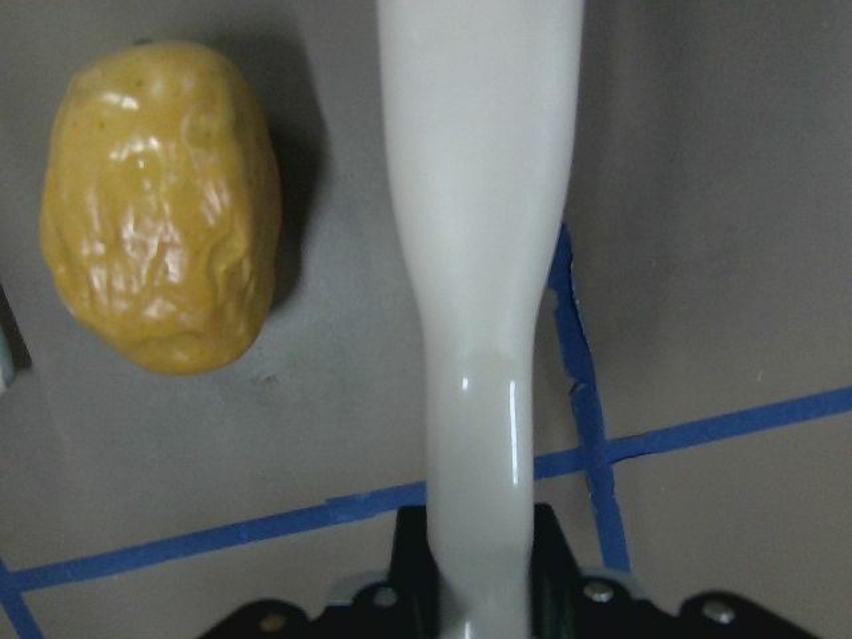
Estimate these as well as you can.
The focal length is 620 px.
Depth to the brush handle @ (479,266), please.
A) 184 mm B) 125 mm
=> B) 125 mm
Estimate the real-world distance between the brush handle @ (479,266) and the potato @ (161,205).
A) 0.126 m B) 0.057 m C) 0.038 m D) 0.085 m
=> D) 0.085 m
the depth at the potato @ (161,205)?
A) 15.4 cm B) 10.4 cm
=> A) 15.4 cm
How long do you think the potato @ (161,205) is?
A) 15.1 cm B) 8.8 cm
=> B) 8.8 cm
